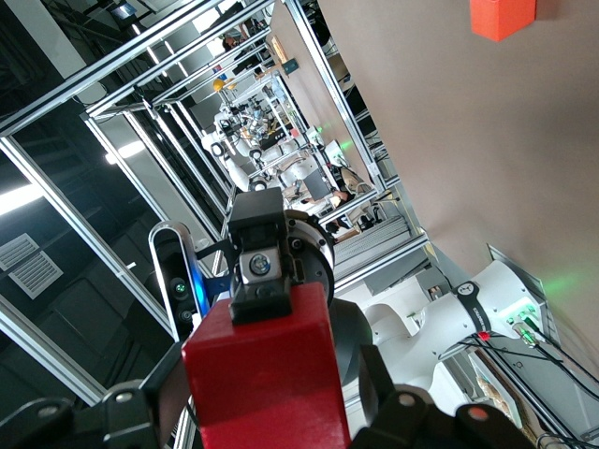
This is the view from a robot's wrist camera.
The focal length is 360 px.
Compute the depth of the point at (108, 408) in camera coordinates. Measure in centimeters. Round it. Digits only.

11

Q: distance between the point at (536, 155) and the point at (356, 26) in centimeters? Round it. Digits only.

68

Is it the point at (536, 155) or the point at (99, 396) that's closer to the camera?

point at (536, 155)

I'd like the distance from the camera to the point at (184, 275). Measure in centimeters. Round it. Digits only.

24

how far away is the point at (518, 181) from the camera in this shot
Measure in centimeters. Round it. Digits only.

65

Does the point at (356, 26) sit beyond the 50 centimetres mark from the camera? Reply YES or NO.

YES

dist the point at (518, 181) to the point at (184, 275) in centimeters? Round it. Digits only.

63

